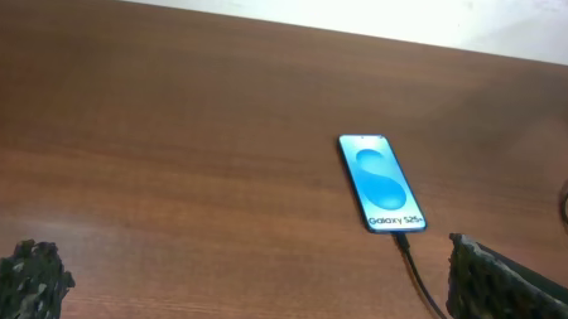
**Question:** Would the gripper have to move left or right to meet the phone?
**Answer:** right

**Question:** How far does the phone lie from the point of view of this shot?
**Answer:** 19.6 inches

